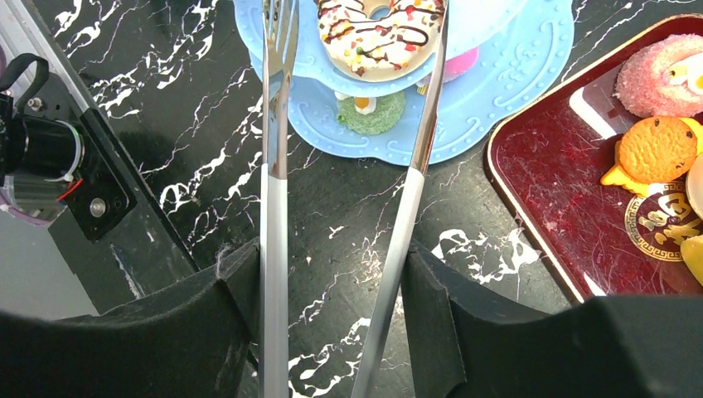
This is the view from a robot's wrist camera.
Input: Would a gripper moving from the biscuit to the donut need to go rightward in the frame?
Output: No.
Input: If this photo were printed on clear film and viewed from the back, would the cake be on the right or left of the donut?
Output: Left.
Input: If you were moving the three-tier stand located at [513, 83] instead, would you move it right or left, as the camera sees it, to put it dead centre?
Output: Left.
Input: In a sideways sweep starting at the far right edge of the camera view, does the gripper line up with the biscuit before or after its current spot?
Output: Before.
Input: Scanning the camera image from right to left, does the cake show up earlier than the gripper?
Output: Yes.
